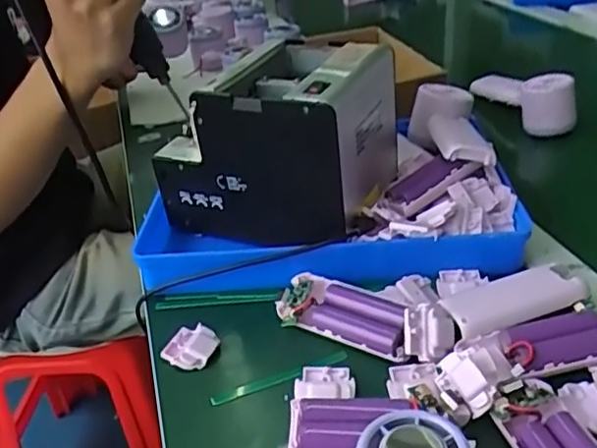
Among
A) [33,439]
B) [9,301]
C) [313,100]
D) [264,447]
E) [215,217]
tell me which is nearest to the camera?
[264,447]

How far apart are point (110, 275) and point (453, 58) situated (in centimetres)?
94.4

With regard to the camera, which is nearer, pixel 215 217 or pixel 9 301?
pixel 215 217

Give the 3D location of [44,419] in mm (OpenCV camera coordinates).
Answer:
(-546, 420, 1360)

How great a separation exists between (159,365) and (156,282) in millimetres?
74

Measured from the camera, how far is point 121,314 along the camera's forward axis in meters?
0.791

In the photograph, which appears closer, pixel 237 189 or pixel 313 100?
pixel 313 100

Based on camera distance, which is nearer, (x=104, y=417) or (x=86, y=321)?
(x=86, y=321)

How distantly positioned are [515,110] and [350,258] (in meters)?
0.350

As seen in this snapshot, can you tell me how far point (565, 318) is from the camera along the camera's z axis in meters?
0.424

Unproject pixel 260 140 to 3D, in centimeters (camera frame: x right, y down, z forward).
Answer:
(-2.9, -6.3, 47.7)

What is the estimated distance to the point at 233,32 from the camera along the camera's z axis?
39.41 inches

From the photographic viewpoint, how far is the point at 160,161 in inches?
21.10

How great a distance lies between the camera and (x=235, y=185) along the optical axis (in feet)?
1.679

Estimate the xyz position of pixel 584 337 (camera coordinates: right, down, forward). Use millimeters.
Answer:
(184, 73, 407)

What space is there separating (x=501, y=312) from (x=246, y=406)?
18.4 cm

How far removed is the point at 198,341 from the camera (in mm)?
451

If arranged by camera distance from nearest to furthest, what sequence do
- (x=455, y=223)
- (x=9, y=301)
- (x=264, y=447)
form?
1. (x=264, y=447)
2. (x=455, y=223)
3. (x=9, y=301)

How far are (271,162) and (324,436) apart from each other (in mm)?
216

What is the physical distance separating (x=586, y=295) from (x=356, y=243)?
0.549 feet

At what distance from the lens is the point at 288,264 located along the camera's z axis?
48.3 cm

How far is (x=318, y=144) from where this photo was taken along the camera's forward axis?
1.505ft

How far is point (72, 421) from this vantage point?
137.7 cm
